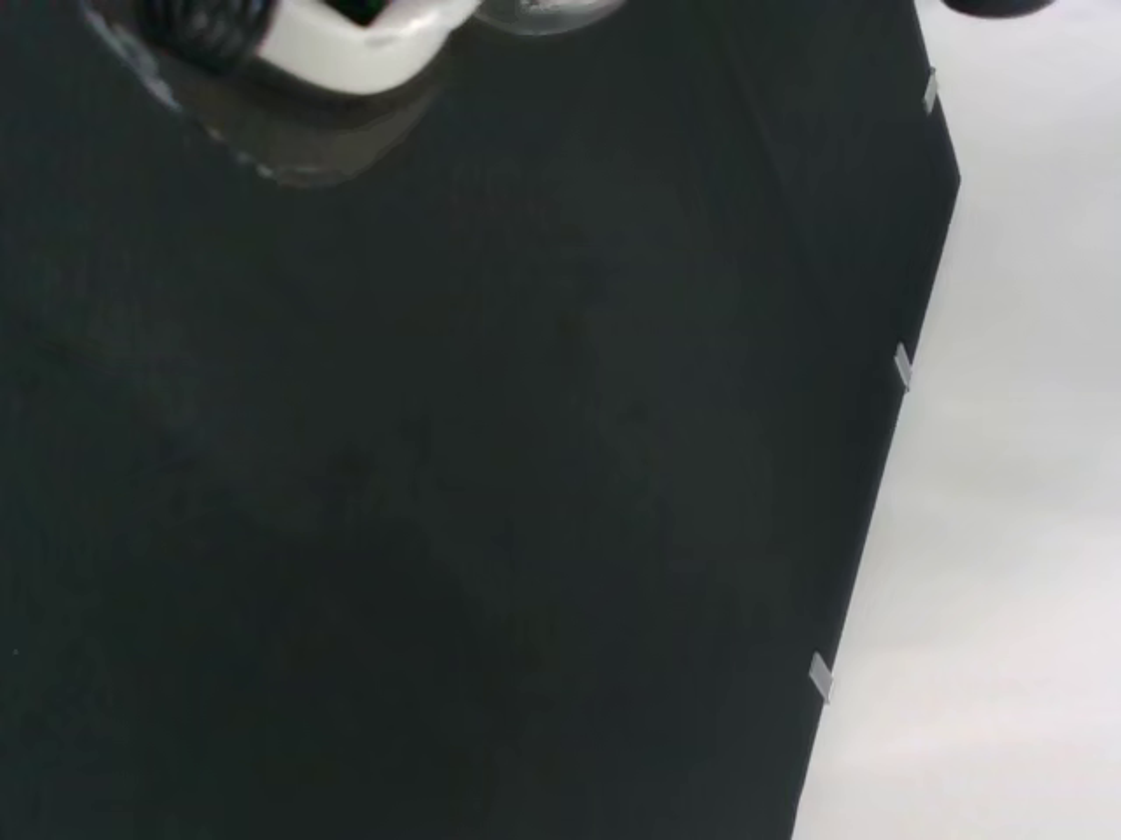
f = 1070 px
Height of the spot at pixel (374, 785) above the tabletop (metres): 0.00
